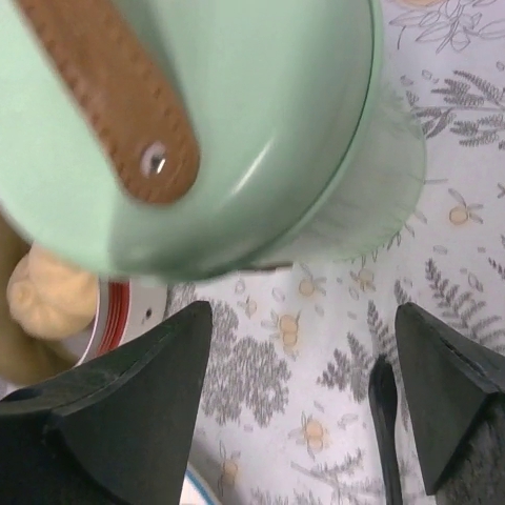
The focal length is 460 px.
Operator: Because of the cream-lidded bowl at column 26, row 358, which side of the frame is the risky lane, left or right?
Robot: left
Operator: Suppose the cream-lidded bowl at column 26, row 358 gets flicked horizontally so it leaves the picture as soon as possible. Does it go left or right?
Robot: left
